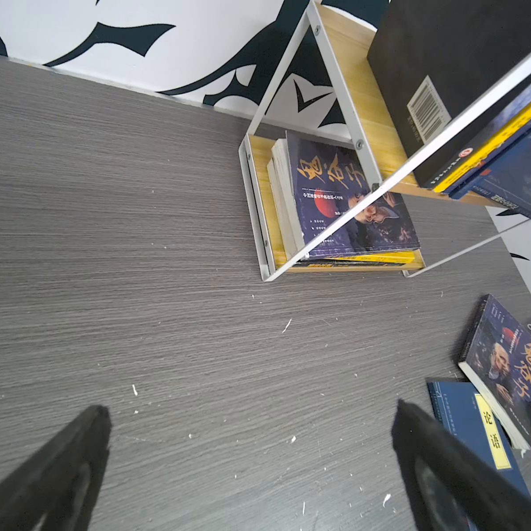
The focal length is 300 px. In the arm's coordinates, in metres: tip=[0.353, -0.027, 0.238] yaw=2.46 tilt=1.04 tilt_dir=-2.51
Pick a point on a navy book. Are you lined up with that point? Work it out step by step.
Navy book: at (328, 179)
Where the gripper would land if it went straight down: (151, 432)
Error right in the image ≈ 0.171 m
Error up in the image ≈ 0.267 m
Image right, in the arm's axes = (cos(yaw), sin(yaw)) = (cos(2.46), sin(2.46)) = (-0.777, 0.630)
Image up, in the arm's axes = (-sin(yaw), cos(yaw)) = (-0.630, -0.777)
Move = error right × image right + error up × image up = 0.171 × (-0.777, 0.630) + 0.267 × (-0.630, -0.777) = (-0.301, -0.100) m
Goal = tip + move = (0.353, -0.027) + (-0.301, -0.100) = (0.052, -0.127) m
Length of the move = √((-0.301)² + (-0.100)²) = 0.317 m
Lined up (within 0.02 m)? 0.317 ≥ 0.02, so no
